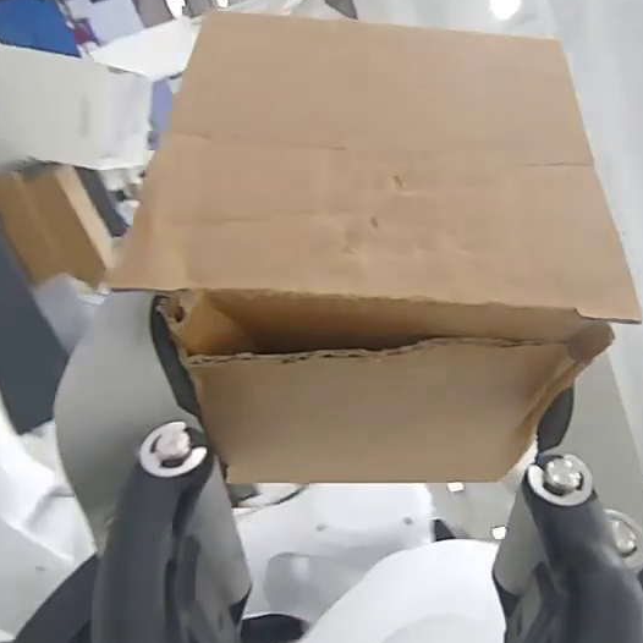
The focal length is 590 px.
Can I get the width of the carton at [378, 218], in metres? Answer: roughly 0.084 m
